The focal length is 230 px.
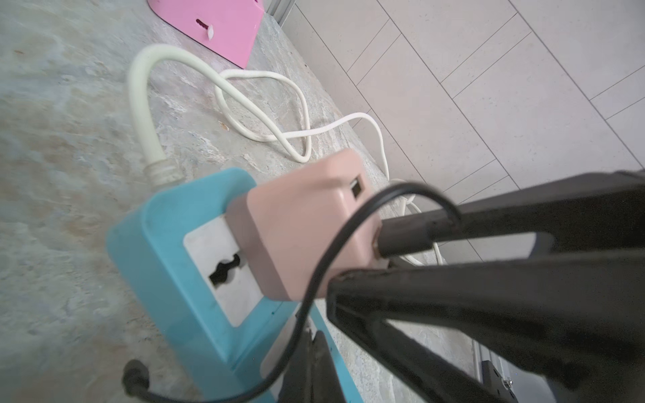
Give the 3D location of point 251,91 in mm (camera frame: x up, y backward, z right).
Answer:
(124, -248, -68)

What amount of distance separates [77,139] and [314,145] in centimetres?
21.5

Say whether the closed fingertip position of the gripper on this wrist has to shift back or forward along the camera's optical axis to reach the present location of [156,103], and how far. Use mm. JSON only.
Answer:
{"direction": "forward", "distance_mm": 64}

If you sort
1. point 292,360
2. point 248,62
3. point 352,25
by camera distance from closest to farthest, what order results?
1. point 292,360
2. point 248,62
3. point 352,25

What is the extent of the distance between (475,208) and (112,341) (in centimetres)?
14.1

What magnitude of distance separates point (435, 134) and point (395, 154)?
0.086 meters

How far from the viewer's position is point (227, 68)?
0.807 feet

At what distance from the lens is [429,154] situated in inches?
19.24

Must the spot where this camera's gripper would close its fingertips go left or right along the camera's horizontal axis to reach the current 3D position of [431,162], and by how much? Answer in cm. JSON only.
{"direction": "right", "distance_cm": 25.8}

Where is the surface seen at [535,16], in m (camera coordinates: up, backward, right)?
(0.295, -0.365, 0.360)

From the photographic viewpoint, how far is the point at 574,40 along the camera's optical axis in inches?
13.96

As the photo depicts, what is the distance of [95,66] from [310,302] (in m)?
0.189

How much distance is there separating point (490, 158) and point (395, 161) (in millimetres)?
177

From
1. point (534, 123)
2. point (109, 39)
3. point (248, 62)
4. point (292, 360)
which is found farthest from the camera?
point (534, 123)

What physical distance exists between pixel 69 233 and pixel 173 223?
4.6 cm

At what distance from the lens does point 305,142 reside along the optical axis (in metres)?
0.275

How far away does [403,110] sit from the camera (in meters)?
0.489

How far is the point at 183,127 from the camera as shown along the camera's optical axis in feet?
0.542

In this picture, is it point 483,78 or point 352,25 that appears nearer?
point 483,78

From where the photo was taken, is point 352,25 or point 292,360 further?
point 352,25

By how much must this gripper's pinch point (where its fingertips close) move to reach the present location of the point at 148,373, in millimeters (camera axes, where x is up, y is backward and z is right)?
(-12, 3, -67)

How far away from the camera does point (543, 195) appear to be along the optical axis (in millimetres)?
62

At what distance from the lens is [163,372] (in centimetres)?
9.5

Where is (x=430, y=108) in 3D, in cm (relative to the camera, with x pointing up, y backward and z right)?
(19.9, -46.6, 24.4)

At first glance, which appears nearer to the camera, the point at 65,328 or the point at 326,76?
the point at 65,328

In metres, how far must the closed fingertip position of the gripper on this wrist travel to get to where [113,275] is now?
0.091

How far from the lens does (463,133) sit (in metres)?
0.451
